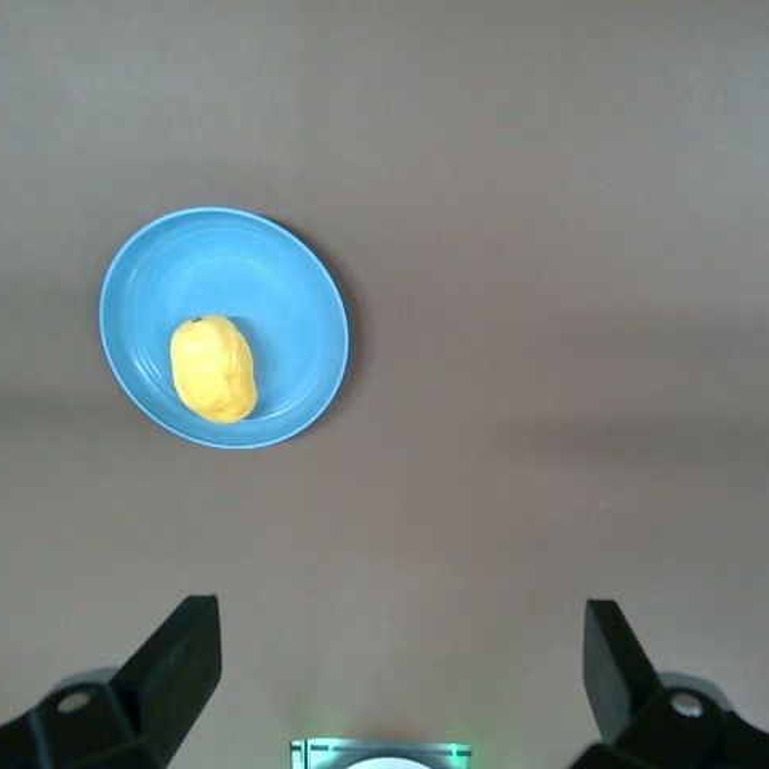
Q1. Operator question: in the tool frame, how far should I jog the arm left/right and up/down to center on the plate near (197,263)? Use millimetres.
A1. Left 187 mm / up 119 mm.

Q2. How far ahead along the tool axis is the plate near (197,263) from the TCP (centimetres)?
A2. 34.8 cm.

